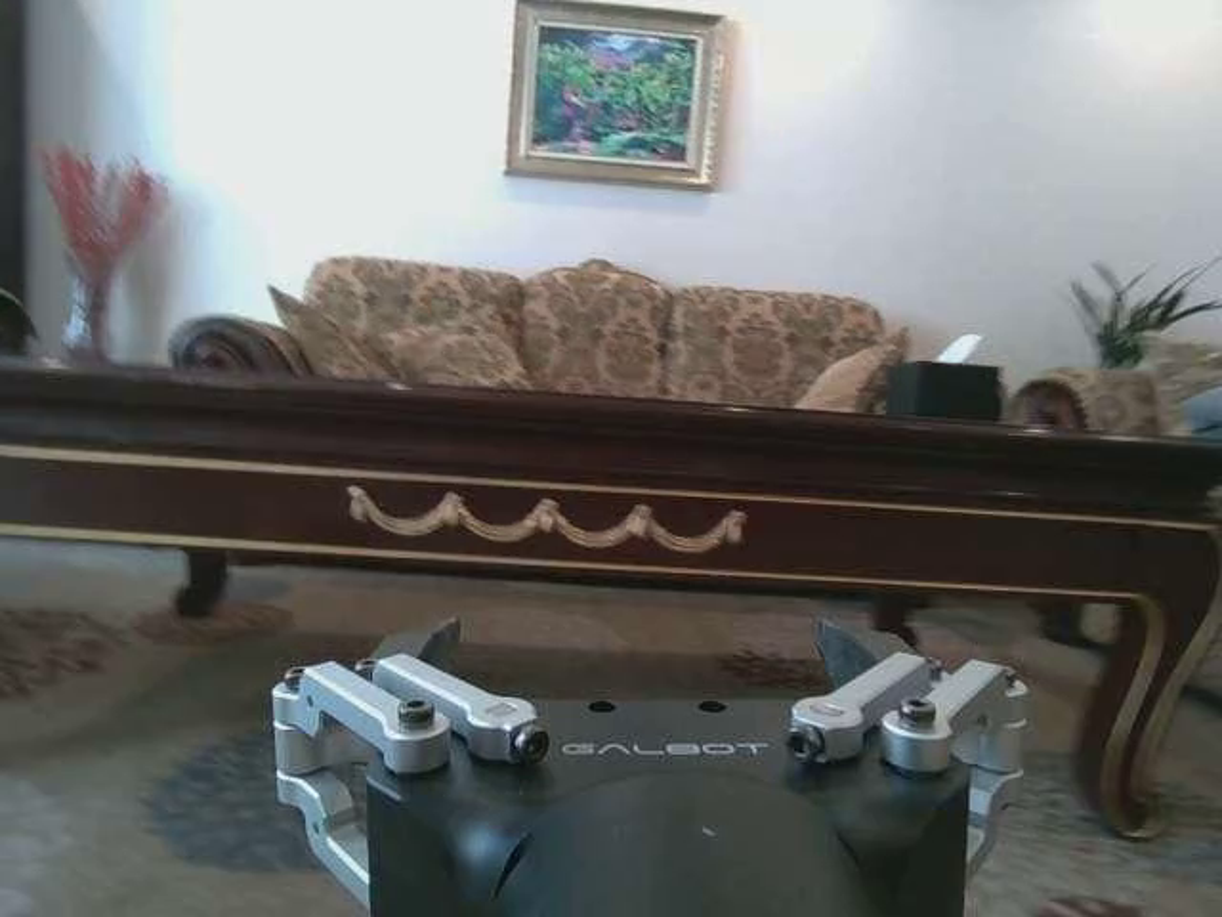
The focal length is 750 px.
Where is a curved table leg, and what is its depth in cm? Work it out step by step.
Pixel: (1169, 625)
Edge pixels: (1110, 823), (1187, 544)
Size in the image = √((1187 - 1110)² + (823 - 544)²) = 289 px
Physical size ≈ 36.7 cm
Distance from the camera = focal length · physical size / size in the image = 750 · 36.7 / 289 = 95.2 cm
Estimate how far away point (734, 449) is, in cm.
86.0
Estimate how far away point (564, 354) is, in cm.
259.9
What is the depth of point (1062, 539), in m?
0.888
